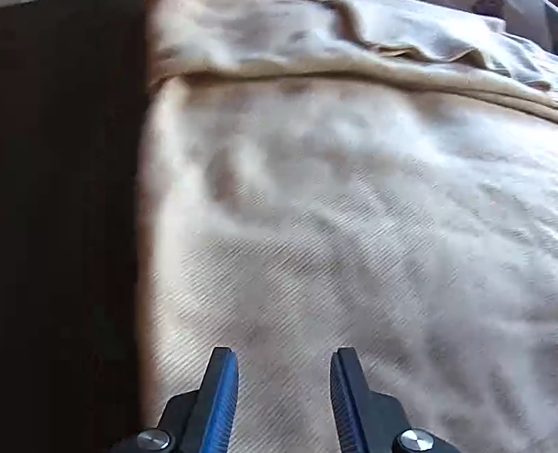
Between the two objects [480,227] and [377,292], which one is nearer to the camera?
[377,292]

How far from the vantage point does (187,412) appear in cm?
8.8

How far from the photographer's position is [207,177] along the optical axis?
200 mm

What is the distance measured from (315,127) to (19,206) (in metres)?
0.165

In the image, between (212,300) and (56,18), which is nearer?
(212,300)

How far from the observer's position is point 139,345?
143mm

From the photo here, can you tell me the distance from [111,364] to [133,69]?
213 mm

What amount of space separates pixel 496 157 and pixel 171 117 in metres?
0.200

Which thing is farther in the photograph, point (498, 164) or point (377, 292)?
point (498, 164)

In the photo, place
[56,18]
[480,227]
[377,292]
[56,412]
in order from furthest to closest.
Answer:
[56,18], [480,227], [377,292], [56,412]

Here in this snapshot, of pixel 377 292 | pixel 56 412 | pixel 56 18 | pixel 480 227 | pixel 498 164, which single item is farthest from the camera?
pixel 56 18

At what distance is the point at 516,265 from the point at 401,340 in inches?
3.29

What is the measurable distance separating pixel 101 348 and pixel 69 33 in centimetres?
29.7

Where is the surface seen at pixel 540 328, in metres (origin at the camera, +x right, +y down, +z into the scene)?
(0.121, 0.046, 0.165)

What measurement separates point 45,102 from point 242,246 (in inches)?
7.15

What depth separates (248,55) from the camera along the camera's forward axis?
0.255 metres

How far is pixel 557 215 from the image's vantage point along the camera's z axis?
217 millimetres

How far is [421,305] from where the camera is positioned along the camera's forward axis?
16.5 centimetres

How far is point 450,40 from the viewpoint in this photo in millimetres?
307

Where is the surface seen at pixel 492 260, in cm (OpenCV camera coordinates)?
(10.4, 1.6, 18.7)

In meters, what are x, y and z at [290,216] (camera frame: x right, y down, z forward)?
(0.005, -0.004, 0.189)

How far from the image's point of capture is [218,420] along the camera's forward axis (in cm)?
8.8

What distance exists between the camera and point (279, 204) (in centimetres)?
19.3
